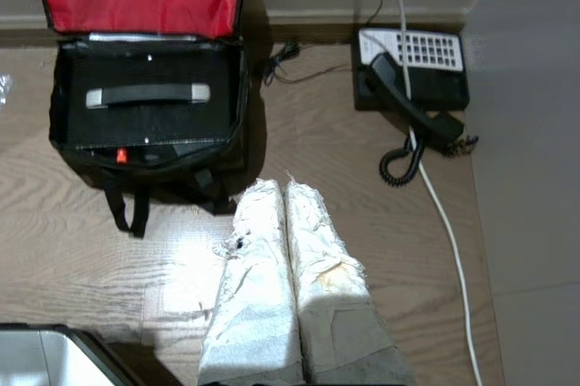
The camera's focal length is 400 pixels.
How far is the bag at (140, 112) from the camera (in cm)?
63.1
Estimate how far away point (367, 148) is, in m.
0.780
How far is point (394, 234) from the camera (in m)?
0.731
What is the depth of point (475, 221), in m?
0.730
